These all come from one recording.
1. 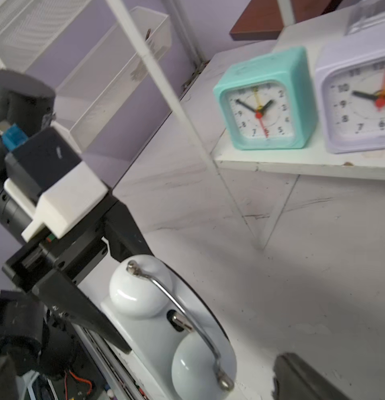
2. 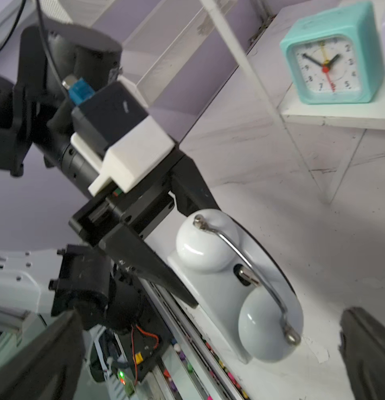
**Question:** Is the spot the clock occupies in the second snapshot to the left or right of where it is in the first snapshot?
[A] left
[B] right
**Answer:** B

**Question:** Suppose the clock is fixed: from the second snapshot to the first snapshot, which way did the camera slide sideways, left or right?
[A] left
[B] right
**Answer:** B

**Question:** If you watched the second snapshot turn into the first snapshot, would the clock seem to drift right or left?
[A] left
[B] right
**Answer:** A

